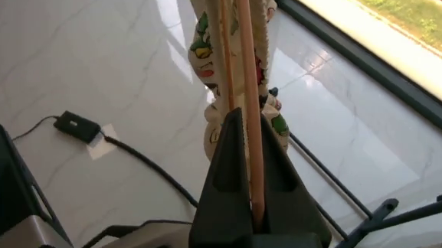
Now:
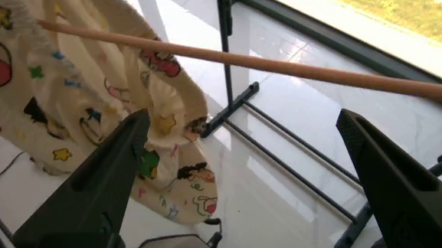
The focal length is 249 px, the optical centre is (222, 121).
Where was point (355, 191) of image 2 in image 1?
[351, 210]
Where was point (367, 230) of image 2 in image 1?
out of view
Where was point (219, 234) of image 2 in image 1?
hidden
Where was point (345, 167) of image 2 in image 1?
[347, 185]
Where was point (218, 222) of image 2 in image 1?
hidden
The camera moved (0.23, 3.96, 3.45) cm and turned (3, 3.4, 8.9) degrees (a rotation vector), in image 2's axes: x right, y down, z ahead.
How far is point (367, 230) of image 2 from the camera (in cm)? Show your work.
Match in image 1: out of view, so can't triangulate
Depth ≈ 63.0 cm
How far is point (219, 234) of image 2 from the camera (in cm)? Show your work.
Match in image 1: hidden, so can't triangulate
Depth ≈ 67.3 cm
